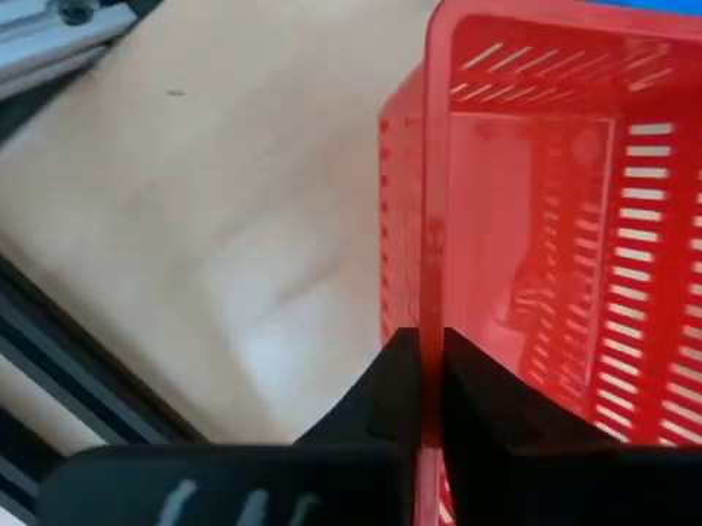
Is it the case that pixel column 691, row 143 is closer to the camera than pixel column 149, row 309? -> yes
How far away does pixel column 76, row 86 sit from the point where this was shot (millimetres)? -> about 194 mm
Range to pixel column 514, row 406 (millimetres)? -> about 67 mm
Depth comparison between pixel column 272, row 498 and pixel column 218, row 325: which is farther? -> pixel column 218, row 325
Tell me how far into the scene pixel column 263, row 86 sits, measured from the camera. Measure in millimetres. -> about 200 mm
